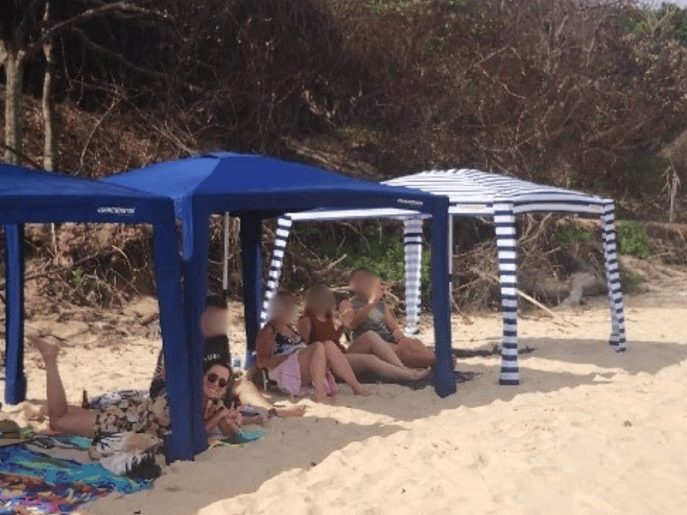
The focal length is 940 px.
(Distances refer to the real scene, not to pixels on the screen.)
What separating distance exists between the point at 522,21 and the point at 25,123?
1228cm

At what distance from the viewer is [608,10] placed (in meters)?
23.1

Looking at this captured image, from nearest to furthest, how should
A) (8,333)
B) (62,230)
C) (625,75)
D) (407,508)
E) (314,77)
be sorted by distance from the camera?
(407,508) < (8,333) < (62,230) < (314,77) < (625,75)

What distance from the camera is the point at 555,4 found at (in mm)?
22250

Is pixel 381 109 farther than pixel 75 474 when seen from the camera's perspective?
Yes

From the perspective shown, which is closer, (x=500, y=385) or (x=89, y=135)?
(x=500, y=385)

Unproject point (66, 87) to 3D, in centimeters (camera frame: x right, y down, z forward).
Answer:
(-416, -256, 1408)

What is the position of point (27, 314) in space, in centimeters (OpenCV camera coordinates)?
(-354, 64, 1054)

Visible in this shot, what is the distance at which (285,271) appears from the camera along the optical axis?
1330 cm

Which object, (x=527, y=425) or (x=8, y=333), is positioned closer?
(x=527, y=425)

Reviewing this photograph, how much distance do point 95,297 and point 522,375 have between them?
554 cm

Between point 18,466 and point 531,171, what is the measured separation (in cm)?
1386

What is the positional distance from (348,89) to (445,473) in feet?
40.7

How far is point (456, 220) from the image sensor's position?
1532 centimetres

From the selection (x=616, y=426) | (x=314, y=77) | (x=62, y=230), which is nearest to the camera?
(x=616, y=426)

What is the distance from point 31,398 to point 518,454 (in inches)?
166

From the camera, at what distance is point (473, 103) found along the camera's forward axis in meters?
17.9

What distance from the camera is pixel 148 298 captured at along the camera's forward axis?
1188cm

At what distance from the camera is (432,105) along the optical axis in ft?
57.7

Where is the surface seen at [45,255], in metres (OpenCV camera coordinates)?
(-3.80, -0.02, 11.96)

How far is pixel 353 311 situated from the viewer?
26.8 ft

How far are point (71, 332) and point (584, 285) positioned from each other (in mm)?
8073

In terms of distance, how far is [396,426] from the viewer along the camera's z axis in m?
6.50
